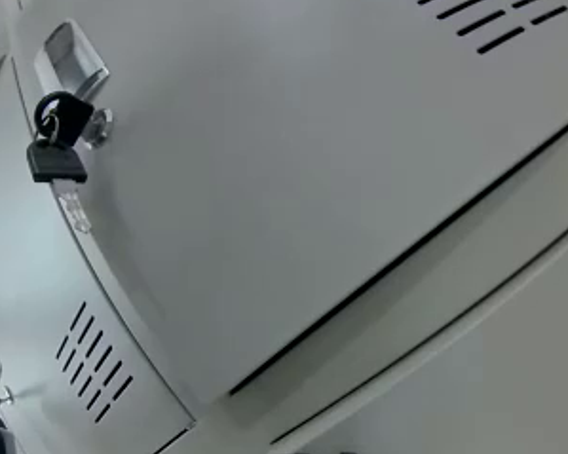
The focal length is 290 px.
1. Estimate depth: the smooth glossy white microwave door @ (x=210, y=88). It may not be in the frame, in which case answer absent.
absent
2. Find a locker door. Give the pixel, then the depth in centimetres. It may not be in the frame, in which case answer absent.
(x=293, y=122), 11.2 centimeters
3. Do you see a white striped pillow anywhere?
no
